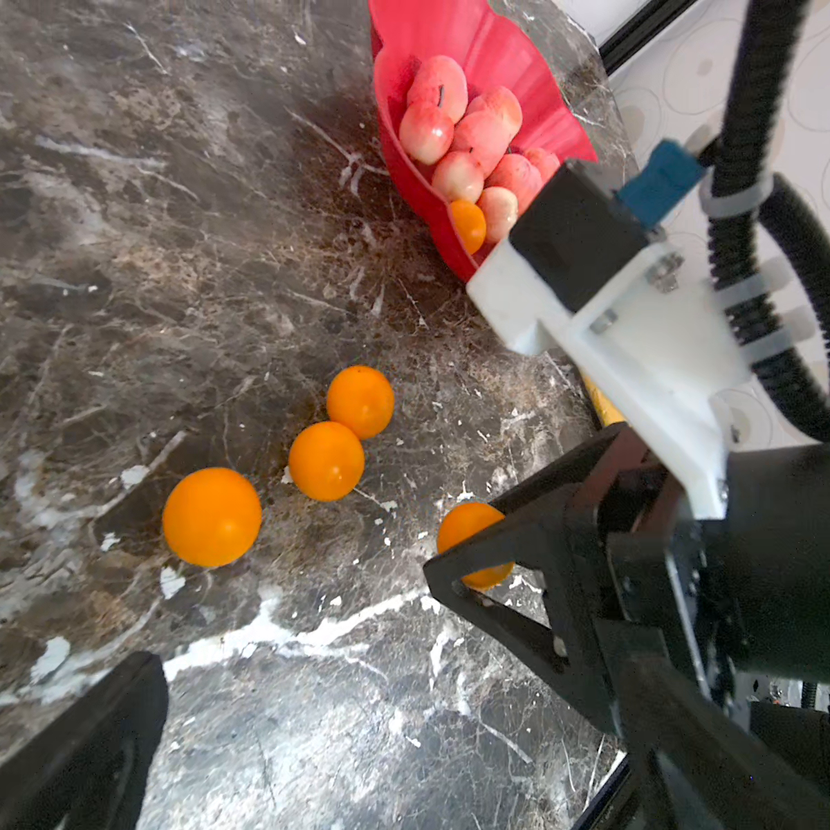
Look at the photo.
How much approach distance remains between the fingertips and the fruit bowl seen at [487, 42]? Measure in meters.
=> ~0.380 m.
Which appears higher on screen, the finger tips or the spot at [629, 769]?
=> The finger tips.
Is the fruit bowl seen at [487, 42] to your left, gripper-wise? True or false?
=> False.
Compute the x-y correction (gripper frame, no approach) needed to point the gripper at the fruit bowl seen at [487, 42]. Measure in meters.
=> Right by 0.075 m and up by 0.166 m.
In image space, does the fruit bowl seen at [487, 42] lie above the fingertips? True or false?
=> True.
